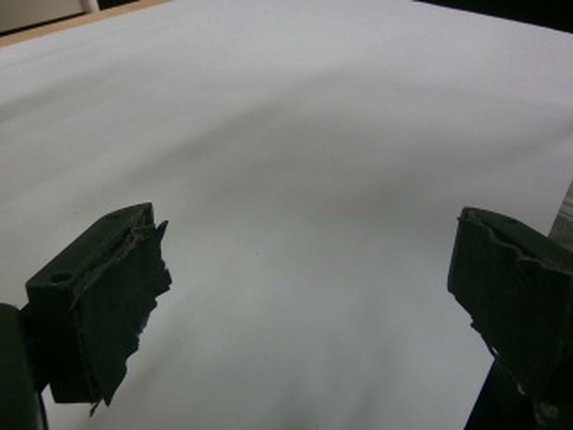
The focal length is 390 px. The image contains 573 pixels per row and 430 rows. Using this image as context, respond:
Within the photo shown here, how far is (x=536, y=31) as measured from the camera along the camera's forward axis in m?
0.470

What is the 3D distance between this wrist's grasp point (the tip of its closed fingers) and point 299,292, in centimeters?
8.1

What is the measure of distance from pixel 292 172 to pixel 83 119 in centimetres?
17.5

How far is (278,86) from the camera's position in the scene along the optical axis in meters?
0.346

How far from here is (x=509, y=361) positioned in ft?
0.264

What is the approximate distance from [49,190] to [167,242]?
3.68 inches

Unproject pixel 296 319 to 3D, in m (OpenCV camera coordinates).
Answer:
(0.004, 0.048, 0.178)

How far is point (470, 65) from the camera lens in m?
0.391

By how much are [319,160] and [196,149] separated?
0.286ft

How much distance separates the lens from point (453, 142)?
0.289m

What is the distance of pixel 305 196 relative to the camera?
0.241 metres

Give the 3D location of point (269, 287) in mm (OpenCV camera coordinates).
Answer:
(-9, 36, 191)

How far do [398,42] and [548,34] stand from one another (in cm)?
18.4

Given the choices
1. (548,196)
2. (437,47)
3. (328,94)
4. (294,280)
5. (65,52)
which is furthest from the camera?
(437,47)

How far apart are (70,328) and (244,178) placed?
7.56 inches

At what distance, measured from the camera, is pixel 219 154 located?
269mm

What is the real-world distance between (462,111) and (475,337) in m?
0.211

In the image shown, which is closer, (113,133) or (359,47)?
(113,133)

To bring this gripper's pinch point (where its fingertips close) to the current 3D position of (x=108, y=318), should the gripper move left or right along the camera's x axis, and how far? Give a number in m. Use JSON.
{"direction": "left", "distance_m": 0.038}

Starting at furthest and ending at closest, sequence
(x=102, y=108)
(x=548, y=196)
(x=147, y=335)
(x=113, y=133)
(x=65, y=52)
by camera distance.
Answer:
(x=65, y=52) → (x=102, y=108) → (x=113, y=133) → (x=548, y=196) → (x=147, y=335)

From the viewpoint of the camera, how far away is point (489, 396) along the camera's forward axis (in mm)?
155

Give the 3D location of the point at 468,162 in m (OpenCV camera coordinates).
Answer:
(0.125, -0.036, 0.272)

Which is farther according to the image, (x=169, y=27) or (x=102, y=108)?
(x=169, y=27)

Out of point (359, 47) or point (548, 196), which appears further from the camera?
point (359, 47)

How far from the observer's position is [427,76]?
37.0 centimetres

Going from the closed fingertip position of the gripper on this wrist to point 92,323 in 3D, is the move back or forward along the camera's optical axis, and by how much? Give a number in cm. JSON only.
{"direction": "back", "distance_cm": 4.6}

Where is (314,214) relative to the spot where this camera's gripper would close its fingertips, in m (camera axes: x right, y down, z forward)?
(0.012, -0.008, 0.115)
